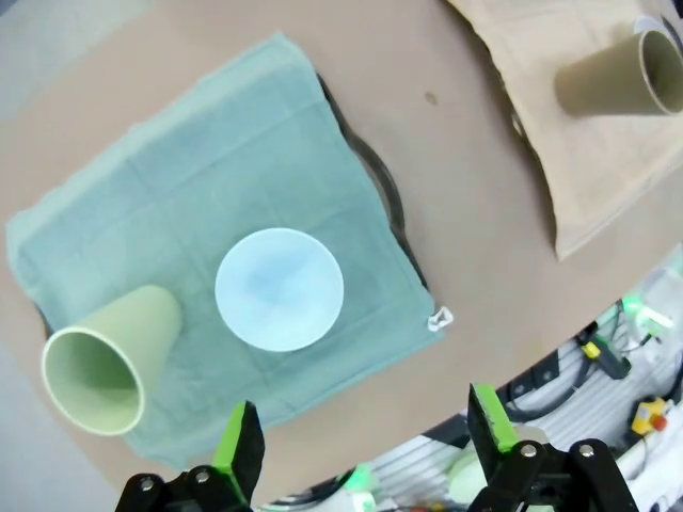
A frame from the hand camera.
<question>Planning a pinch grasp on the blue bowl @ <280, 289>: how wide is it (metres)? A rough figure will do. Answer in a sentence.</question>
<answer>The true width of the blue bowl @ <280, 289> is 0.12 m.</answer>
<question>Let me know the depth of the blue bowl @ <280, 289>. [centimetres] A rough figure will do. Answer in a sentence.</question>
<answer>The blue bowl @ <280, 289> lies at roughly 34 cm from the camera.</answer>
